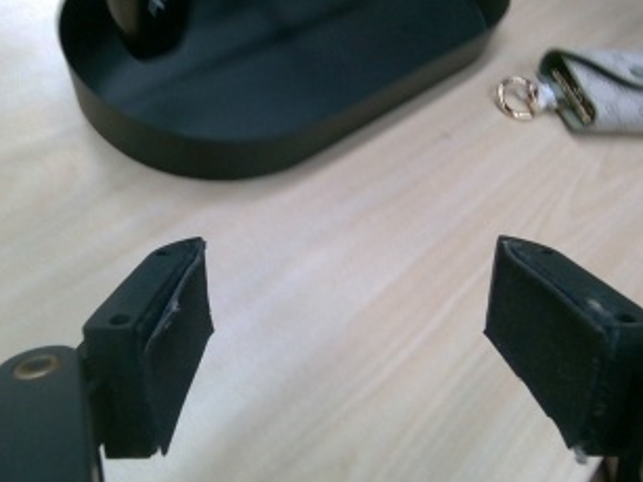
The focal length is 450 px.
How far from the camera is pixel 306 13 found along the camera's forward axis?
0.292m

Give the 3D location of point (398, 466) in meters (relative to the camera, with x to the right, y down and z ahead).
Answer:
(0.028, 0.083, 0.167)

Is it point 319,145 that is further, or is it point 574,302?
point 319,145

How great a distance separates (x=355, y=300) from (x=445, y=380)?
0.049 meters

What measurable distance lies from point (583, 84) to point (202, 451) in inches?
11.51

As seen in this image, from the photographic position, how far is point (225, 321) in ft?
0.594

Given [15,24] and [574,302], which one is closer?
[574,302]

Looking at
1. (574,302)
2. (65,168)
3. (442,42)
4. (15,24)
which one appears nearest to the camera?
(574,302)

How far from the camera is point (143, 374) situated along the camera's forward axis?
67mm

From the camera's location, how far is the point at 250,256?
19.8 centimetres

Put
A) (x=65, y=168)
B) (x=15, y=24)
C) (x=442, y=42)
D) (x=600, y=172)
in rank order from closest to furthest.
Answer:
(x=65, y=168) → (x=15, y=24) → (x=600, y=172) → (x=442, y=42)

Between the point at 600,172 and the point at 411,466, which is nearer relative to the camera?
the point at 411,466

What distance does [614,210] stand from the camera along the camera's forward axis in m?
0.261

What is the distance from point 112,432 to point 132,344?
16 millimetres

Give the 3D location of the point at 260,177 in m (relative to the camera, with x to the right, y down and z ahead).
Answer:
(-0.030, -0.031, 0.219)

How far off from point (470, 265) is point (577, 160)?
11.5 centimetres

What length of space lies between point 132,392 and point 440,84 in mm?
271

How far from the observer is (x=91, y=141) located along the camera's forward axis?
0.211 m

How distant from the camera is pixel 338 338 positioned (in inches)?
7.39

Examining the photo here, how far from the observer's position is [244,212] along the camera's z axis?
0.209 m

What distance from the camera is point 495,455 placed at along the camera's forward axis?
177 mm

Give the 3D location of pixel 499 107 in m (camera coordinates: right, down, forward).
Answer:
(0.111, -0.083, 0.287)

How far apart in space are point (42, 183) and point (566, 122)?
30.0 centimetres
